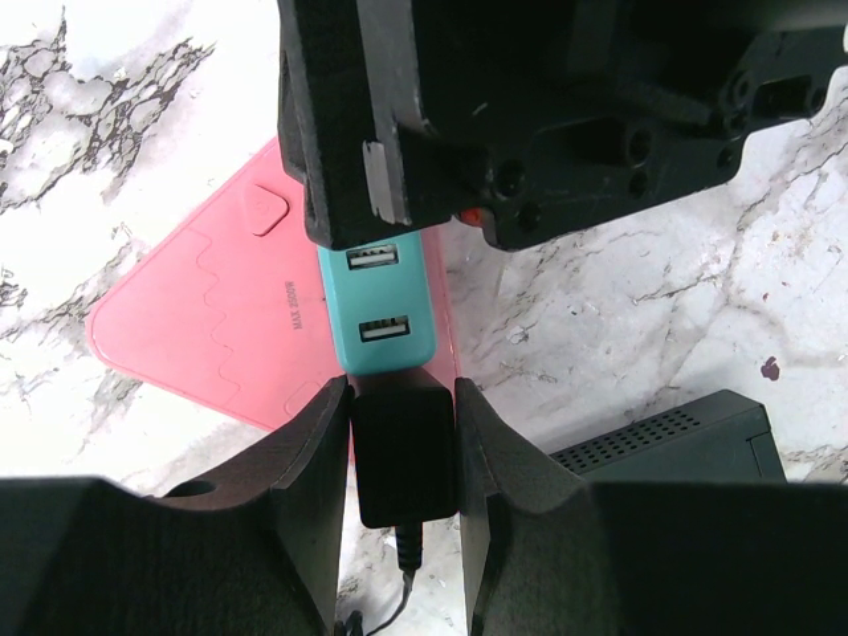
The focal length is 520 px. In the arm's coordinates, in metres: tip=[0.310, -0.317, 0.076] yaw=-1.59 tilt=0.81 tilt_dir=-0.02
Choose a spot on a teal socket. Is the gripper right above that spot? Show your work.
Teal socket: pixel (384, 312)
Spot straight below the gripper: (404, 390)
Error right in the image ≈ -0.004 m
Error up in the image ≈ 0.024 m
Image right, in the arm's axes = (cos(yaw), sin(yaw)) = (cos(-1.59), sin(-1.59)) = (-0.019, -1.000)
Image up, in the arm's axes = (-sin(yaw), cos(yaw)) = (1.000, -0.019)
Move = error right * image right + error up * image up = -0.004 * (-0.019, -1.000) + 0.024 * (1.000, -0.019) = (0.024, 0.004) m
Goal = tip + move = (0.310, -0.317) + (0.024, 0.004) = (0.334, -0.313) m
Length of the move = sqrt(0.024^2 + 0.004^2) = 0.024 m
Lined up (within 0.02 m)? 0.024 >= 0.02, so no
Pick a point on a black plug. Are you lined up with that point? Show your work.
Black plug: pixel (404, 457)
Spot straight below the gripper: (404, 390)
Error right in the image ≈ 0.000 m
Error up in the image ≈ -0.013 m
Image right, in the arm's axes = (cos(yaw), sin(yaw)) = (cos(-1.59), sin(-1.59)) = (-0.019, -1.000)
Image up, in the arm's axes = (-sin(yaw), cos(yaw)) = (1.000, -0.019)
Move = error right * image right + error up * image up = 0.000 * (-0.019, -1.000) + (-0.013) * (1.000, -0.019) = (-0.013, 0.000) m
Goal = tip + move = (0.310, -0.317) + (-0.013, 0.000) = (0.297, -0.317) m
Length of the move = sqrt((-0.013)^2 + 0.000^2) = 0.013 m
Lined up (within 0.02 m)? 0.013 < 0.02, so yes
